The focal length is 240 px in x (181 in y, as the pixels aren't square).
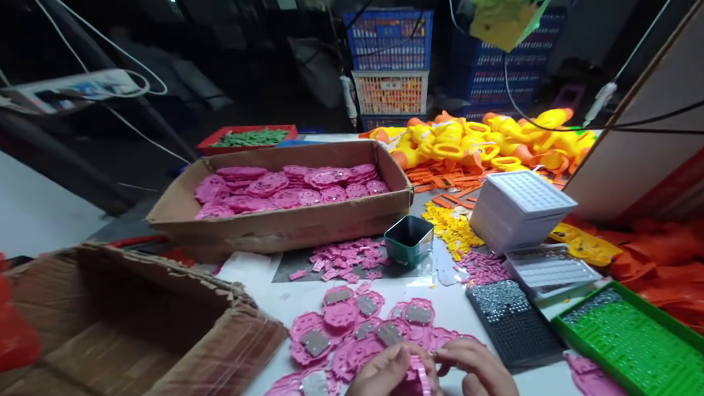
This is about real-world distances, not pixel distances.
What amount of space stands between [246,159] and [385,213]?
0.420 metres

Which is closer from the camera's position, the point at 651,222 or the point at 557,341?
the point at 557,341

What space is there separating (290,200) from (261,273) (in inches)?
7.91

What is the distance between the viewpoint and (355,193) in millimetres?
608

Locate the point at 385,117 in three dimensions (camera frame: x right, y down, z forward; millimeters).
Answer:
(292, -902, 2070)

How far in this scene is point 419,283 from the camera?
0.400 m

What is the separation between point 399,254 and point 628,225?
0.537m

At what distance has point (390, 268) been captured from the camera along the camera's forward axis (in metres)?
0.440

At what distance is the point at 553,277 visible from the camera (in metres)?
0.324

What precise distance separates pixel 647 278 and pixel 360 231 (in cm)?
53.6

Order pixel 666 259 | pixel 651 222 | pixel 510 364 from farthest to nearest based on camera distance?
pixel 651 222 > pixel 666 259 > pixel 510 364

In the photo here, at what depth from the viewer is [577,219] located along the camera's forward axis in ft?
1.493

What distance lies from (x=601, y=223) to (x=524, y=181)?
0.305 meters

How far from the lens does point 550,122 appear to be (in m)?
0.601

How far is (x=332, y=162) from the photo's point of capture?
2.289 ft

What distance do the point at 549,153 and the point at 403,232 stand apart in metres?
0.562

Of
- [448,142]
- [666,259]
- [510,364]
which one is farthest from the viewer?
[448,142]

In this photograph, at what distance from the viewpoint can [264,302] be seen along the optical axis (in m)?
0.441

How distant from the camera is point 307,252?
1.730ft

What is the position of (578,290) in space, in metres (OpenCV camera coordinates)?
(0.390, 0.215, 0.324)

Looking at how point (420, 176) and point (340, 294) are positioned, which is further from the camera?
point (420, 176)

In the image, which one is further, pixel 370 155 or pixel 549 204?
pixel 370 155

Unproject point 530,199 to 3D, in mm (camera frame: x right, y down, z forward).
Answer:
(287, 1, 330)
